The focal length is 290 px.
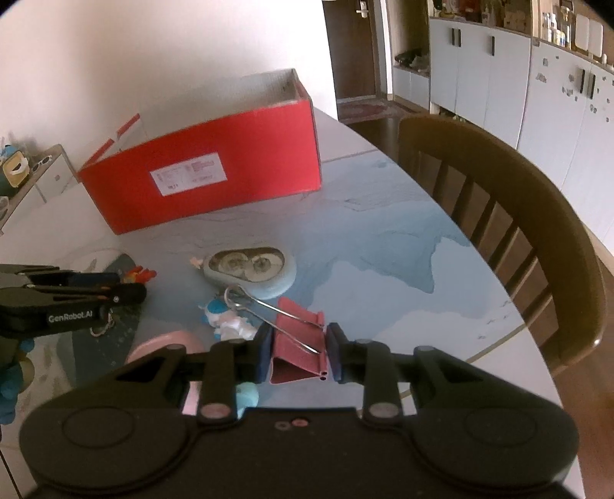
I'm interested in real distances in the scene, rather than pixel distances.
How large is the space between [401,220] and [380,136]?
2.065 m

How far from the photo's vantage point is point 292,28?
2.915 ft

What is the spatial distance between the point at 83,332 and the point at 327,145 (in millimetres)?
397

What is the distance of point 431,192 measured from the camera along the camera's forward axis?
46.2cm

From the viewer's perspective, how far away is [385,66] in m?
2.303

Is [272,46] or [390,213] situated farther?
[272,46]

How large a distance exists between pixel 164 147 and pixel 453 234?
0.294m

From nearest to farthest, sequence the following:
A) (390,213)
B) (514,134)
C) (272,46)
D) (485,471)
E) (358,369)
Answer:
(485,471)
(358,369)
(390,213)
(272,46)
(514,134)

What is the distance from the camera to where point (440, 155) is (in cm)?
39.7

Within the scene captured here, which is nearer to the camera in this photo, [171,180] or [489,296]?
[489,296]

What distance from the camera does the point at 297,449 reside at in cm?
4.6

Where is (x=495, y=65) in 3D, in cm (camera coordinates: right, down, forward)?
(125.0, -126.6, 117.8)

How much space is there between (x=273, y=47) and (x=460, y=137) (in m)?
0.985

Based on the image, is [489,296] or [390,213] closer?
[489,296]

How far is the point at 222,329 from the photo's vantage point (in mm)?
190

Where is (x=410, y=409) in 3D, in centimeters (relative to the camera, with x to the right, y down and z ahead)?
(6.4, 8.7, 14.3)

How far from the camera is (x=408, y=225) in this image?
0.260 meters

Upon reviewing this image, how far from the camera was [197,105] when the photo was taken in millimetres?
401

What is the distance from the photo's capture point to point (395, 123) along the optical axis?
2.179 meters

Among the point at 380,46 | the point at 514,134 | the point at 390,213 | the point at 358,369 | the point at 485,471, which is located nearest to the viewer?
the point at 485,471

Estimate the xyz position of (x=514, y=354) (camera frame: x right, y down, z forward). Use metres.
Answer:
(0.155, 0.067, 0.156)

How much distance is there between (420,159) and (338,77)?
2625 mm
